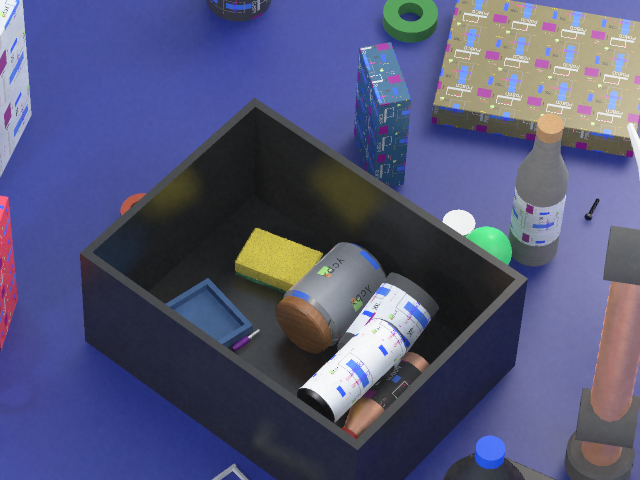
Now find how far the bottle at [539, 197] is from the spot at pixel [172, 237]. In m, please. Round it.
0.4 m
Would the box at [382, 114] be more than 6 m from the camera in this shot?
no
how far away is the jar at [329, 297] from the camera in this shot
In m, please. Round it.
3.3 m
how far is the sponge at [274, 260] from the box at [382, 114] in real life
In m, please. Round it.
0.2 m
